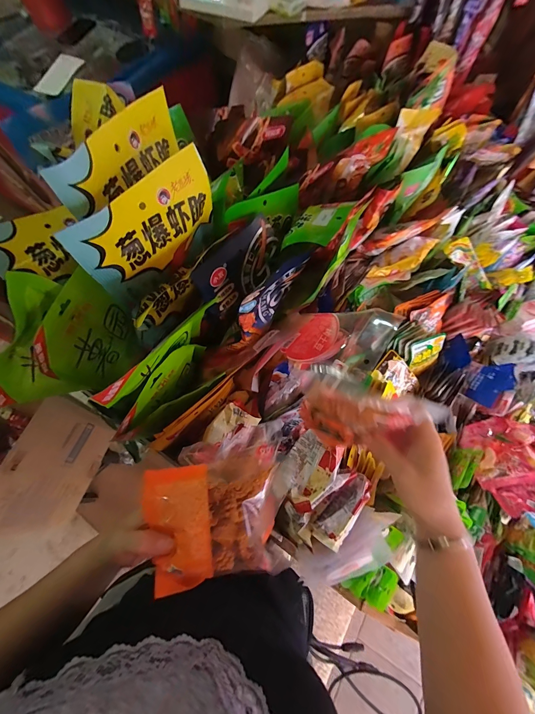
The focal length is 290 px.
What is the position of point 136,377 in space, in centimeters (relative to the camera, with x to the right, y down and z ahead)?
(-15.0, 2.4, 33.3)

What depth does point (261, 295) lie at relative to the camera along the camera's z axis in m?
0.40

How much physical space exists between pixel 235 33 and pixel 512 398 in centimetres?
157.1

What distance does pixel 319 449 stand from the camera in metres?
0.42

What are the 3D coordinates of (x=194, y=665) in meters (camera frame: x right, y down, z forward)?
(-0.057, 0.242, 0.228)

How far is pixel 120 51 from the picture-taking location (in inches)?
39.01

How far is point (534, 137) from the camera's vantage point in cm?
96.1

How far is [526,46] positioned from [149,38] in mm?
1352

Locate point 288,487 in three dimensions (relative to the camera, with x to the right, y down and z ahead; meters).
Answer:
(0.029, 0.180, 0.399)

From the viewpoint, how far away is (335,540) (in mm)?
405

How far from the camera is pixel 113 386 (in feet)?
0.95

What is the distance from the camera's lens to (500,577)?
613mm

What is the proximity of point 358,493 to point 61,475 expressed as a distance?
0.75m

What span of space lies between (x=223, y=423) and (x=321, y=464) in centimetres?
15.2

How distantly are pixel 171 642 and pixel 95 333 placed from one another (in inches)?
13.56

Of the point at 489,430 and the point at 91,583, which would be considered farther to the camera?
the point at 489,430

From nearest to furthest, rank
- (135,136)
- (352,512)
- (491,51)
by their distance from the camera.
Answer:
(135,136)
(352,512)
(491,51)

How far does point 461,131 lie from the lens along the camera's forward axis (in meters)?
0.80

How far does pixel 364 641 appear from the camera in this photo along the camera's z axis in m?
1.24

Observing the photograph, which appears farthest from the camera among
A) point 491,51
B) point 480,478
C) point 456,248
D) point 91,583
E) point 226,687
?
point 491,51

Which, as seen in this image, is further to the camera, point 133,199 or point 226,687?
point 133,199

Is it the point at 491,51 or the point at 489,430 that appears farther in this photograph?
the point at 491,51

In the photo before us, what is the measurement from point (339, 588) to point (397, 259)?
2.028 feet
